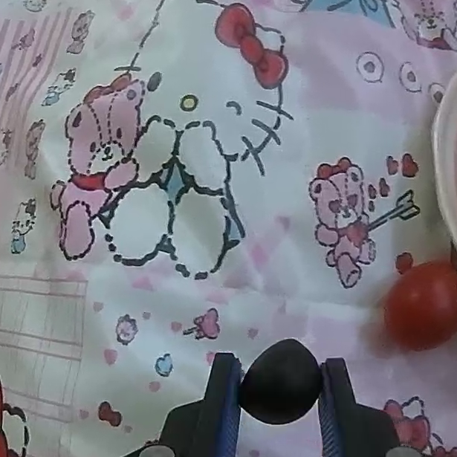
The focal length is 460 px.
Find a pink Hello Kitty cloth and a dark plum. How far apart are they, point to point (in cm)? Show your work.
Pink Hello Kitty cloth: pixel (163, 136), depth ≈ 17.6 cm
Dark plum: pixel (279, 390), depth ≈ 10.7 cm
Offset across the image ≈ 9.2 cm
Depth offset = 17.6 - 10.7 = 6.9 cm
Total distance = √(offset across the image² + depth offset²) = √(9.2² + 6.9²) = 11.5 cm
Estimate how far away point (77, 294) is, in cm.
15.9
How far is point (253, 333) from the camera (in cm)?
16.9
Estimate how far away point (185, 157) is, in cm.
17.5
